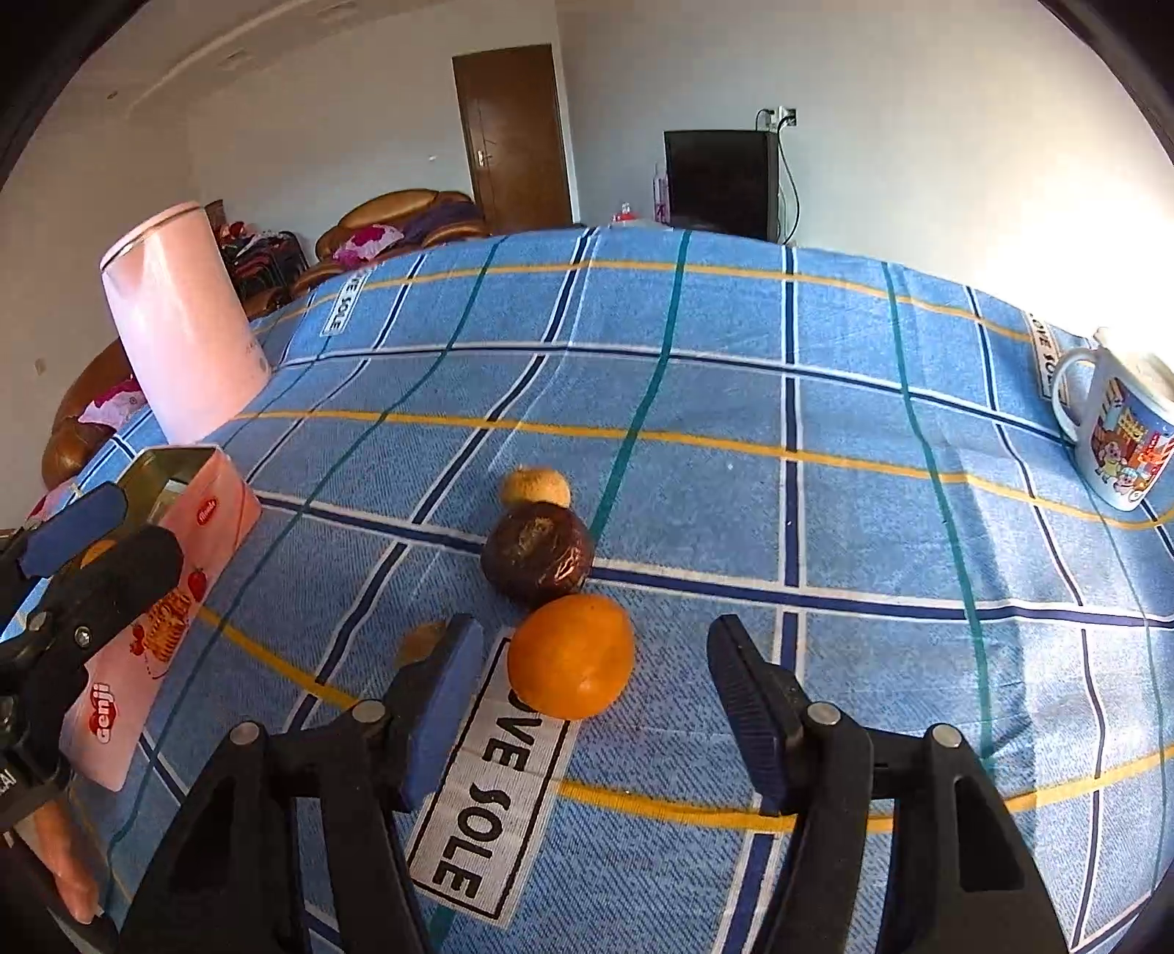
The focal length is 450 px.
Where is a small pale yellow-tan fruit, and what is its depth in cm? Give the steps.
Pixel: (534, 487)
Edges: (500, 487), (569, 487)
Size in the image = 569 - 500 = 69 px
Real size: about 2.7 cm
Depth = focal length * real size / size in the image = 450 * 2.7 / 69 = 17.6 cm
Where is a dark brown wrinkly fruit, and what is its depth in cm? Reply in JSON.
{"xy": [536, 551], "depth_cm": 14.7}
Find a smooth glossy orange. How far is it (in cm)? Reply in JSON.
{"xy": [571, 654], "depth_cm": 11.2}
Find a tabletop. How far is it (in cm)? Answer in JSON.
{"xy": [844, 469], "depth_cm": 18.7}
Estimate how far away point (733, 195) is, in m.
1.277
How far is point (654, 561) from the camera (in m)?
0.164
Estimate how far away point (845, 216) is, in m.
1.013
